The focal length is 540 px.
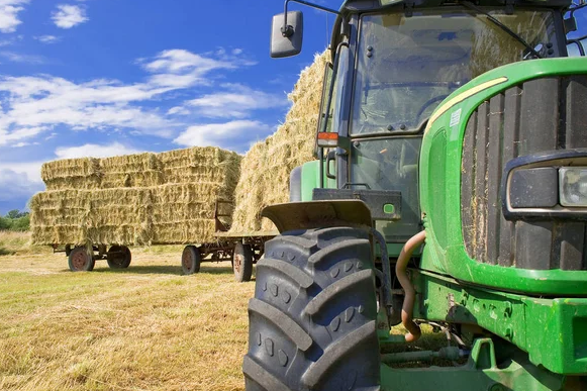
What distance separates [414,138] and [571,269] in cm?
161

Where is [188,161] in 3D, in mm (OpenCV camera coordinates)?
(-2987, -976, 15271)

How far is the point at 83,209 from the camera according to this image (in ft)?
52.6

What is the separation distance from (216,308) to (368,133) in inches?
162

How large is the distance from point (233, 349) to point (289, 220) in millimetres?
2369

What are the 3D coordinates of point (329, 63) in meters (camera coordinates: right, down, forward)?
(0.27, -0.99, 4.03)

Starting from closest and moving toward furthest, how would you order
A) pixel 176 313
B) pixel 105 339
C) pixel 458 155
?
pixel 458 155 < pixel 105 339 < pixel 176 313

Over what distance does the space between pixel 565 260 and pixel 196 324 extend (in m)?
4.52

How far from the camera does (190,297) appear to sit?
25.8 feet

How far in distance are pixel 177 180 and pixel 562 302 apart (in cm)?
1439

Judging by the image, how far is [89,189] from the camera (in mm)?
16357

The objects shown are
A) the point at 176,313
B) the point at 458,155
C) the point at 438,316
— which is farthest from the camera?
the point at 176,313

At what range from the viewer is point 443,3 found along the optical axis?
10.6ft

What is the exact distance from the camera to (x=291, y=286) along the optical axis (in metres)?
2.08

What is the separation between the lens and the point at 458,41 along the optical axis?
3.22 m

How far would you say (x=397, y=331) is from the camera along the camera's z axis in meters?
4.99

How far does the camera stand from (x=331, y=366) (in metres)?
1.85

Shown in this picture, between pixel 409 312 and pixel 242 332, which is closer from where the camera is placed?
pixel 409 312

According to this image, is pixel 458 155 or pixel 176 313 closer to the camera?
pixel 458 155

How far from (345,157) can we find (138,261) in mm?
16449

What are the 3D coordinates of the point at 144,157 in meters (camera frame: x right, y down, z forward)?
(-4.40, -1.14, 15.93)

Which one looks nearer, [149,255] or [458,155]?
[458,155]

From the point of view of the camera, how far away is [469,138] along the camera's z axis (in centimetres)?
204
